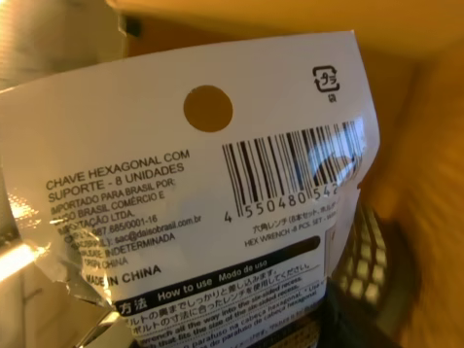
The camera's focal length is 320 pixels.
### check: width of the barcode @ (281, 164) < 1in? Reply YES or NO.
YES

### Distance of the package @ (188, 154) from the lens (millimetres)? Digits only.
62

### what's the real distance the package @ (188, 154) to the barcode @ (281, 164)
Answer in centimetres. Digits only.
1.9

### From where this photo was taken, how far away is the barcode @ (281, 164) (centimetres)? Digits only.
6.6

